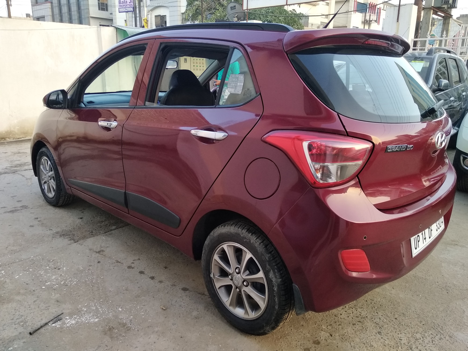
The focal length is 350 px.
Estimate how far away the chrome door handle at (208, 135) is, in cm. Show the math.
Edges: (190, 133), (227, 136)
Real size ≈ 17.6 cm
Apparent size = √((227 − 190)² + (136 − 133)²) = 37 px
Depth = focal length × real size ÷ apparent size = 350 × 17.6 ÷ 37 = 166.5 cm
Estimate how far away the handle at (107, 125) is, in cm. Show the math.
Edges: (98, 124), (117, 124)
Real size ≈ 13.1 cm
Apparent size = 117 − 98 = 19 px
Depth = focal length × real size ÷ apparent size = 350 × 13.1 ÷ 19 = 241.3 cm
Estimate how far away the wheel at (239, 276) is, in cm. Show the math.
Edges: (224, 242), (254, 319)
Real size ≈ 41.1 cm
Apparent size = √((254 − 224)² + (319 − 242)²) = 83 px
Depth = focal length × real size ÷ apparent size = 350 × 41.1 ÷ 83 = 173.3 cm
